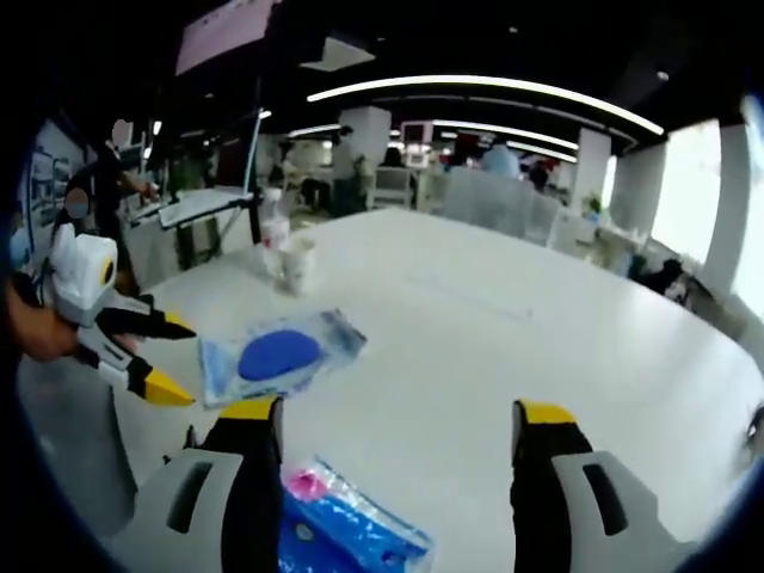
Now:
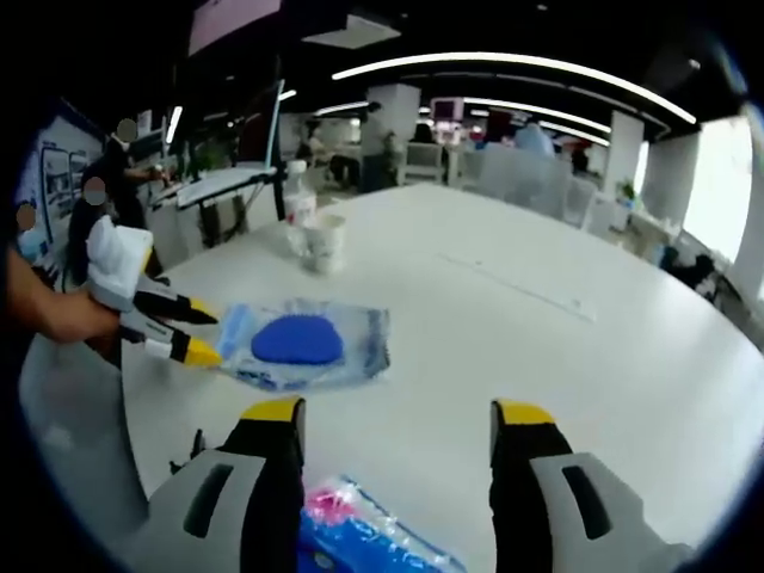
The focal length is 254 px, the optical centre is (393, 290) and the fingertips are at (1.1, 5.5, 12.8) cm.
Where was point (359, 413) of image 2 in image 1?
[333, 411]
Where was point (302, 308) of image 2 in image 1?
[277, 325]
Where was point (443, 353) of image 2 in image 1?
[410, 362]
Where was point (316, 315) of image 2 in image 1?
[292, 330]
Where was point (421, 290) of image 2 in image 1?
[389, 307]
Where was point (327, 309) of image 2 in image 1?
[302, 324]
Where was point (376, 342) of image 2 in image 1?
[351, 350]
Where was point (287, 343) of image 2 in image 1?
[266, 354]
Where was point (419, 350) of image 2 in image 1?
[388, 359]
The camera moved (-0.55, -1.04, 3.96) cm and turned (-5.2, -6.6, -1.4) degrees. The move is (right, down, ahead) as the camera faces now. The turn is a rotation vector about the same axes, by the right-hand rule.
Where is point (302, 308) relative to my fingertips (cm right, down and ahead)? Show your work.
Match in image 1: (277, 325)
Lens distortion: too large to triangulate
Estimated depth: about 31.8 cm
Right of the camera: about -12.0 cm
Down from the camera: about 2.3 cm
From the fingertips = (right, down, depth) - fingertips = (-12.0, 2.3, 31.8) - (1.1, 5.5, 12.8) = (-13.1, -3.2, 19.0) cm
Would closing now pinch that exact spot? no
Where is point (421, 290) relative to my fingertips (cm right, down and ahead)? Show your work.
Match in image 1: (389, 307)
Lens distortion: small
With the camera's turn undone = (389, 307) rotated by (5.2, 6.6, 1.4) degrees = (418, 284)
Shift in y = 284 - 290 = -6 px, too small to triangulate
Estimated depth: about 37.5 cm
Right of the camera = (x - centre x) * depth / focal length = (421 - 393) * 37.5 / 254 = 4.1 cm
Down from the camera = (y - centre y) * depth / focal length = (290 - 290) * 37.5 / 254 = 0.0 cm
From the fingertips = (right, down, depth) - fingertips = (4.1, 0.0, 37.5) - (1.1, 5.5, 12.8) = (3.0, -5.5, 24.7) cm
Would closing now pinch that exact spot? no
